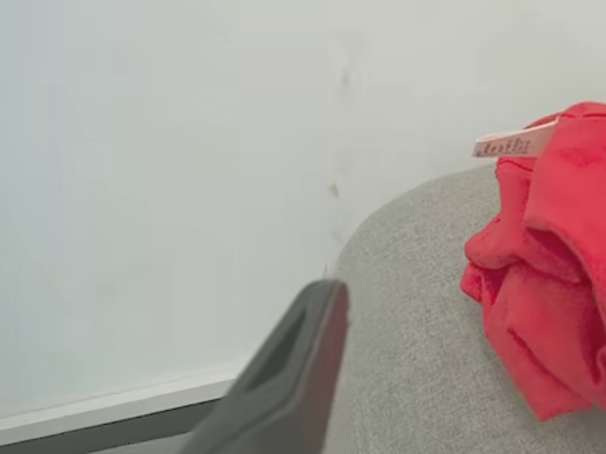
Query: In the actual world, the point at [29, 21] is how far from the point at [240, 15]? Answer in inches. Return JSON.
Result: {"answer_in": 5.5}
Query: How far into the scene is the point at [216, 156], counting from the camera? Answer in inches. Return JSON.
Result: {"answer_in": 23.0}
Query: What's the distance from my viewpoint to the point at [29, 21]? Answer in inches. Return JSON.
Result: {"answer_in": 21.2}
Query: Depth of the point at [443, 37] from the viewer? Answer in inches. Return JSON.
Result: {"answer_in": 20.0}
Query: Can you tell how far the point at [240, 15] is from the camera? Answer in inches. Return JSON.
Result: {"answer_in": 20.4}
